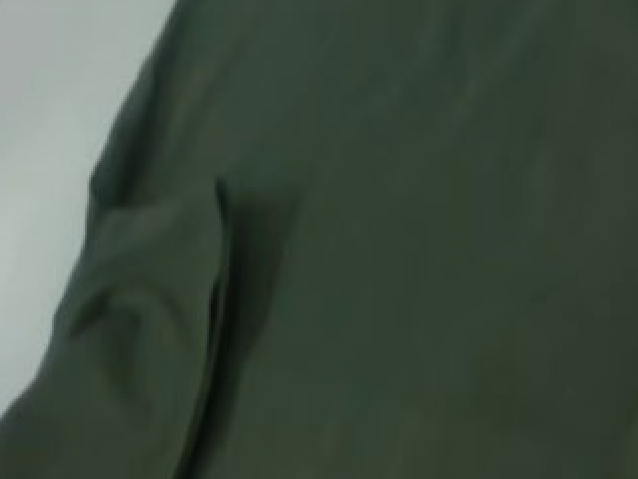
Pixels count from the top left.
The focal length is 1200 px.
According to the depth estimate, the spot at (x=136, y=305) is 54.3 centimetres from the camera.
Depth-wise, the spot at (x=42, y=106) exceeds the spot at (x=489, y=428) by 35.1 centimetres.
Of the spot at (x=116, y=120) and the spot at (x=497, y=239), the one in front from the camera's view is the spot at (x=497, y=239).
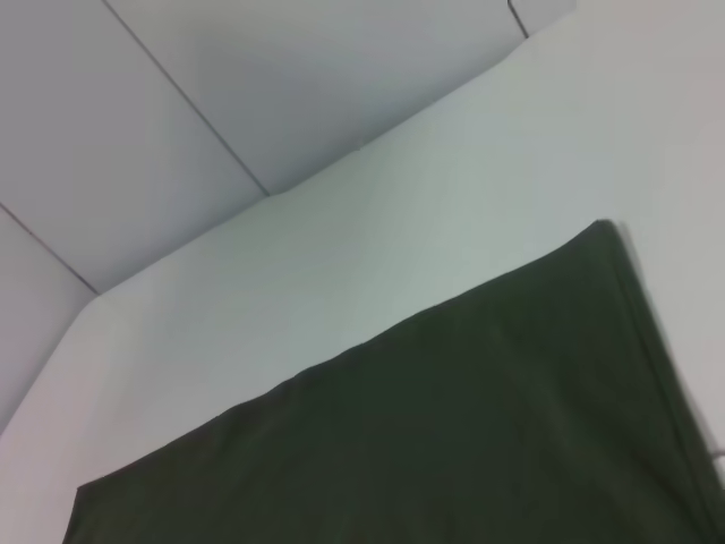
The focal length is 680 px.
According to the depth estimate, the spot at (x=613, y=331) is 39.4 centimetres from the camera.
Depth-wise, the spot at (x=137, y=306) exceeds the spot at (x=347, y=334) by 38.4 centimetres.
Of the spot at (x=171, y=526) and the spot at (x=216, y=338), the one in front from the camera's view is the spot at (x=171, y=526).
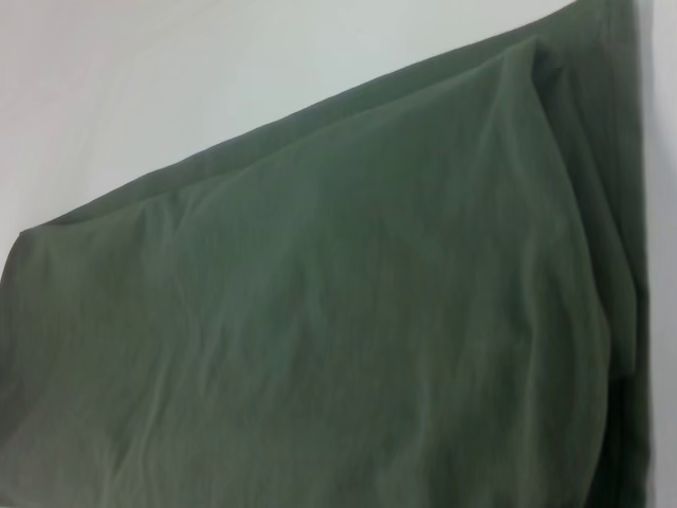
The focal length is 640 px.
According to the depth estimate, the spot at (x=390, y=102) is 33.4 centimetres from the camera.
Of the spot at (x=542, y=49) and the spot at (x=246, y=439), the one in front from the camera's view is the spot at (x=542, y=49).
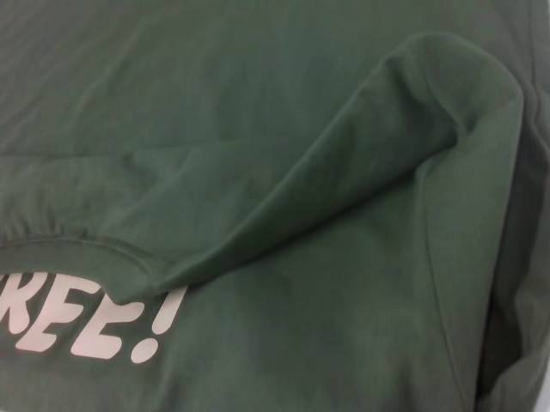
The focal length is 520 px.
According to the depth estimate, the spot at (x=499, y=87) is 21.8 centimetres from the camera.
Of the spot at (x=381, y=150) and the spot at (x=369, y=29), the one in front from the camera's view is the spot at (x=381, y=150).
